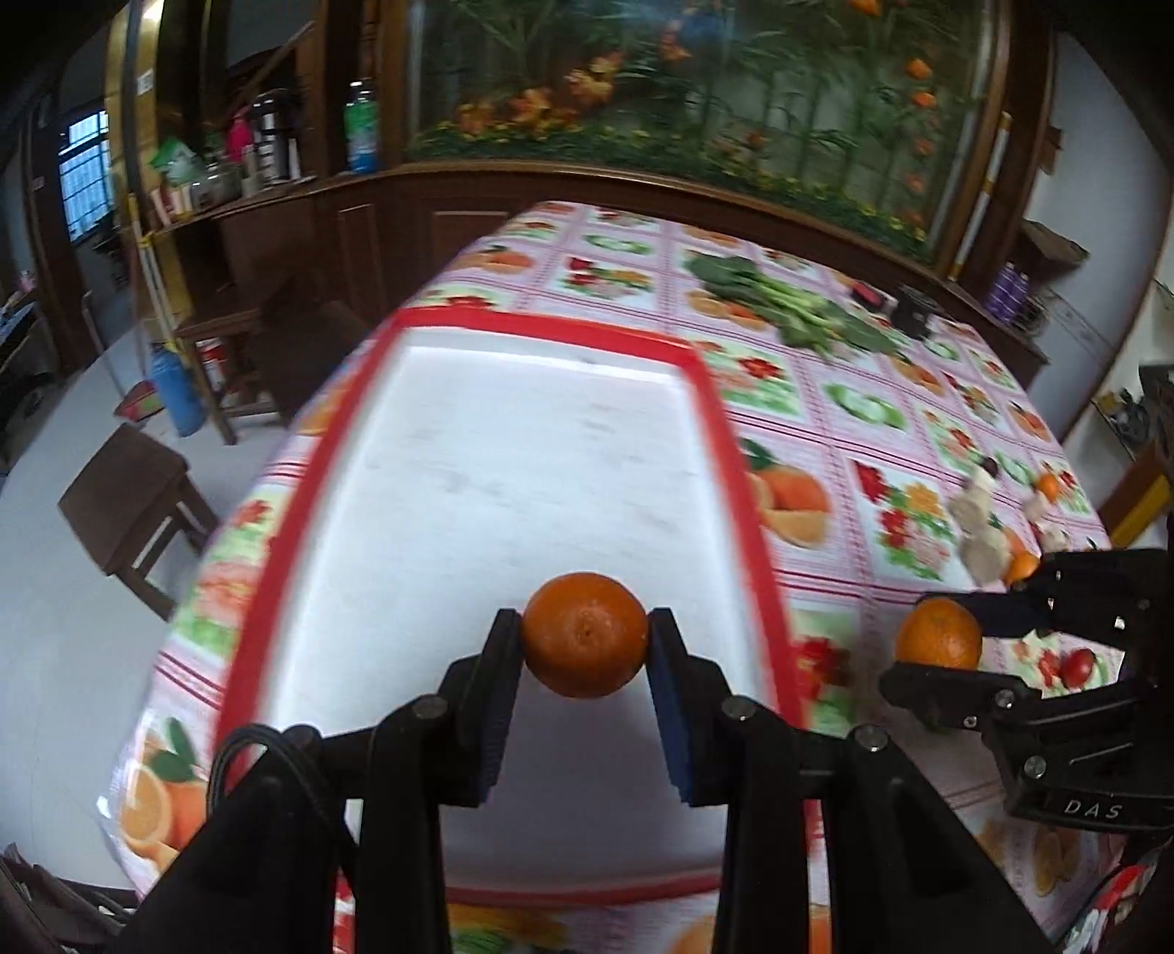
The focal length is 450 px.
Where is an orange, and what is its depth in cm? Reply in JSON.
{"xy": [585, 630], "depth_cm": 10.4}
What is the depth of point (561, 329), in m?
0.282
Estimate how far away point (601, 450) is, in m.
0.244
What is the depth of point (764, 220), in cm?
101.3
